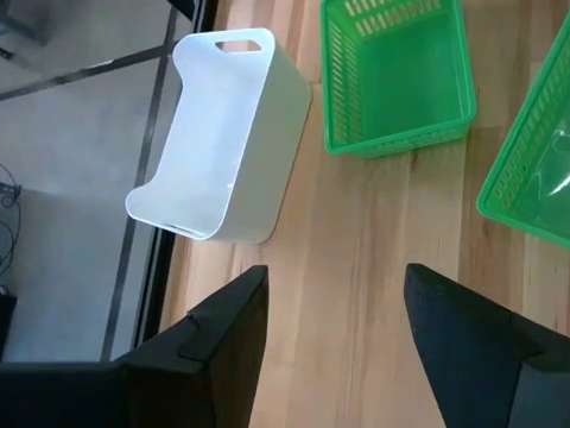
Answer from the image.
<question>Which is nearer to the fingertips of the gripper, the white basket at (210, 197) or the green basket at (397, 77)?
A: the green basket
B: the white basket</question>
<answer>A</answer>
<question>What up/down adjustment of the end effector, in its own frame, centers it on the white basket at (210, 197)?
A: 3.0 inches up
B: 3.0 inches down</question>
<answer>B</answer>
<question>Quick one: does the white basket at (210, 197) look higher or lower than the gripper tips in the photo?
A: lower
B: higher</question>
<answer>B</answer>
